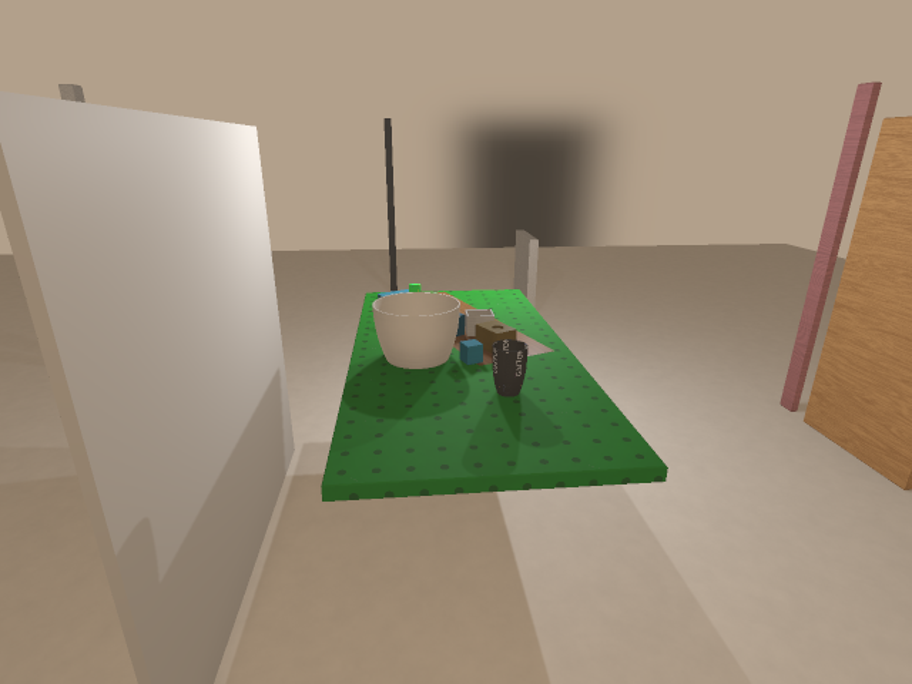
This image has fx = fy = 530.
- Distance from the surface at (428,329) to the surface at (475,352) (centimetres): 13.5 cm
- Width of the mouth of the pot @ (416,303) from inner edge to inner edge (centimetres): 19.3 cm
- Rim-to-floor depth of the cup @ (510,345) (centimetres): 9.9 cm
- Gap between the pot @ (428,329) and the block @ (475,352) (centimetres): 1.2 cm
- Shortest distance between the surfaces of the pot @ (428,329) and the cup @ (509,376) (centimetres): 14.0 cm
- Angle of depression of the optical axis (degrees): 20 deg
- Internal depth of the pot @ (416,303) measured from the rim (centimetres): 12.7 cm
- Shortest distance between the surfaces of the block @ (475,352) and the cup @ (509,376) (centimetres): 12.6 cm
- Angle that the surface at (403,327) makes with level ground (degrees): 86 deg
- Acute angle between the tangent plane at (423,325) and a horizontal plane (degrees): 87 deg
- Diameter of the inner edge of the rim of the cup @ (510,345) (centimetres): 6.6 cm
